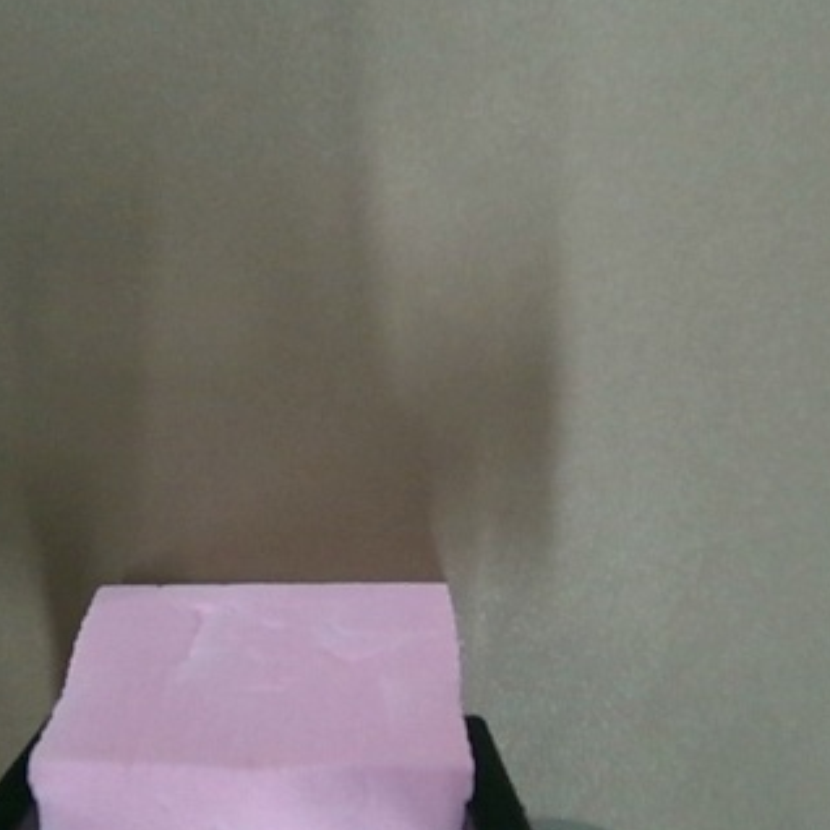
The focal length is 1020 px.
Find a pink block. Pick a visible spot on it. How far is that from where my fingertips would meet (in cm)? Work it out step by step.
Where the fingertips would meet: at (265, 800), depth ≈ 16.4 cm
Pink block: at (254, 758), depth ≈ 12.9 cm
Ahead = object depth - fingertip depth = 12.9 - 16.4 = -3.5 cm
Right of the fingertips ≈ 0.1 cm
Down from the fingertips ≈ -1.9 cm
Distance = sqrt(ahead^2 + right^2 + down^2) = sqrt((-3.5)^2 + 0.1^2 + (-1.9)^2) = 4.0 cm
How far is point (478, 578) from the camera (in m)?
0.181
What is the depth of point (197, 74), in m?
0.166
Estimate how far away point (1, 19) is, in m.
0.165
